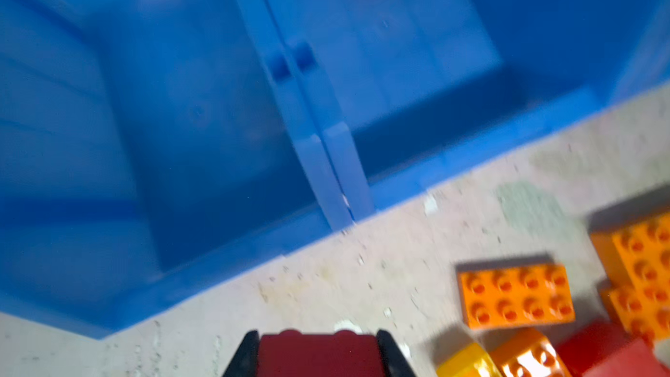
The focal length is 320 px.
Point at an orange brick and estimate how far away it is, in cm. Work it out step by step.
Position in the image: (518, 296)
Endpoints: (462, 302), (569, 292)
Size in pixels = sqrt((569 - 462)^2 + (302 - 292)^2) = 107 px
True size: about 6.4 cm
Distance from the camera = focal length * true size / size in pixels = 320 * 6.4 / 107 = 19.1 cm
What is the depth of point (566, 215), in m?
0.21
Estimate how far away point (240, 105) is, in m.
0.24
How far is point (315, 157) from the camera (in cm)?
12.8
